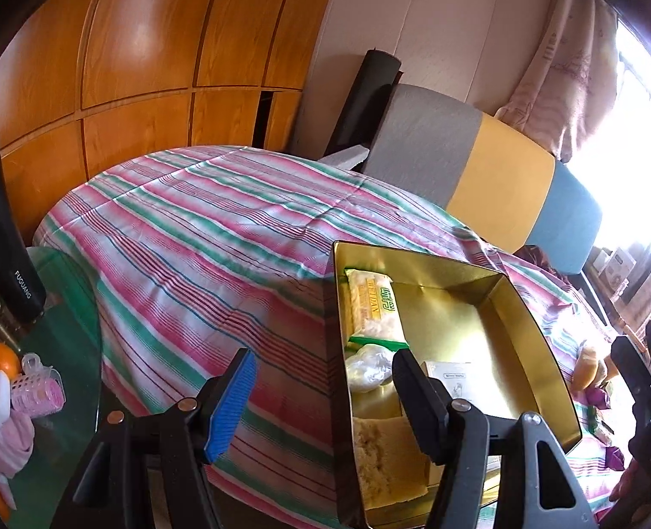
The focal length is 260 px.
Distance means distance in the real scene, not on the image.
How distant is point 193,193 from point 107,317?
275 mm

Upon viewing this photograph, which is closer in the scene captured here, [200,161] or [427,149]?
[200,161]

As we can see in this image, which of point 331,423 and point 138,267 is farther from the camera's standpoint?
point 138,267

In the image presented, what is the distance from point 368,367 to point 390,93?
1.09m

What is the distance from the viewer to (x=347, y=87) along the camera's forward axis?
110.9cm

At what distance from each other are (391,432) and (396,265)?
20.7cm

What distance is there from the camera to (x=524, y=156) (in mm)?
760

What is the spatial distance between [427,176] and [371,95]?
434 millimetres

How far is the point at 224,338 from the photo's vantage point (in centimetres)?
21.6

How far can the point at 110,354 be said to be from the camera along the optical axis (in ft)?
0.55

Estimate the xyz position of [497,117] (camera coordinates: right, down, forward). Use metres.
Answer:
(0.781, -0.687, 0.873)

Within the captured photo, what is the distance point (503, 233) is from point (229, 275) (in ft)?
3.39

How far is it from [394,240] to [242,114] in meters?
0.85

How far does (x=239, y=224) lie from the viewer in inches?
14.17

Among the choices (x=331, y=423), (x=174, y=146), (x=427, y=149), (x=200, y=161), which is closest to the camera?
(x=331, y=423)

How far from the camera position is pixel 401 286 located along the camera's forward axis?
0.33 meters

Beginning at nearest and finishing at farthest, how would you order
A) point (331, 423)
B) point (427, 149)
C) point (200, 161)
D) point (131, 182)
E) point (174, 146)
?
point (331, 423) < point (131, 182) < point (200, 161) < point (174, 146) < point (427, 149)

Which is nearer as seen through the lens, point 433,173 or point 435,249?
point 435,249

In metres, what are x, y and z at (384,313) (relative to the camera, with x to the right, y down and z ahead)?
(0.059, 0.049, 0.257)

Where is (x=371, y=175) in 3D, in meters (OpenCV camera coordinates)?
(0.189, -0.366, 1.024)

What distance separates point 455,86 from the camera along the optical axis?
91.4cm

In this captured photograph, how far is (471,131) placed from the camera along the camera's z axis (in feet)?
2.69

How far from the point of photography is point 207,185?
0.43m
